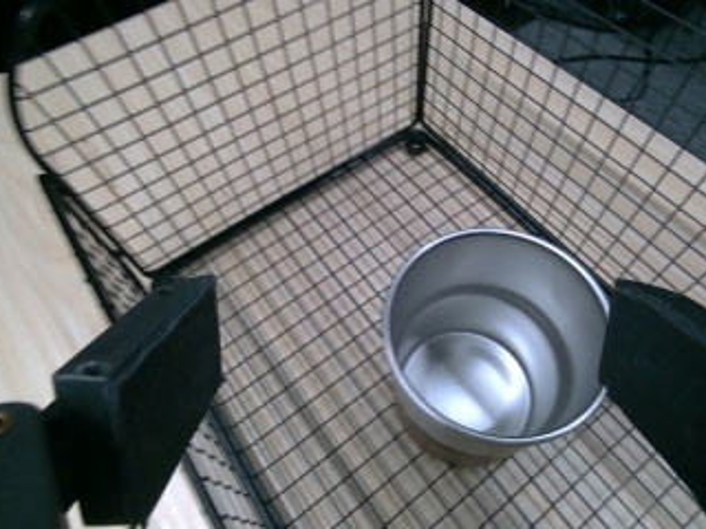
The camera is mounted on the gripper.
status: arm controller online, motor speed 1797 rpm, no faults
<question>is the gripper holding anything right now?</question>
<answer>it doesn't seem to have a firm hold on anything, but its open jaws are on either side of a silver metal cup.</answer>
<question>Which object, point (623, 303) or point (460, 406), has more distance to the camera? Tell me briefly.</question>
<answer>That's point (460, 406).</answer>
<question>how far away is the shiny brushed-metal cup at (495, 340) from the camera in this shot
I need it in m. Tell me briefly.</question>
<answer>About 0.231 m.</answer>
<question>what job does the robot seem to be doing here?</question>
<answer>picking up or placing a cup in a wire basket</answer>
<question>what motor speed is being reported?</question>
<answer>1797 rpm</answer>
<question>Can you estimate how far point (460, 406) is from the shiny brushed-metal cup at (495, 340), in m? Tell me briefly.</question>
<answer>Around 0.036 m, point to point.</answer>
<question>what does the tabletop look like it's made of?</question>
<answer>it looks like light-coloured wood.</answer>
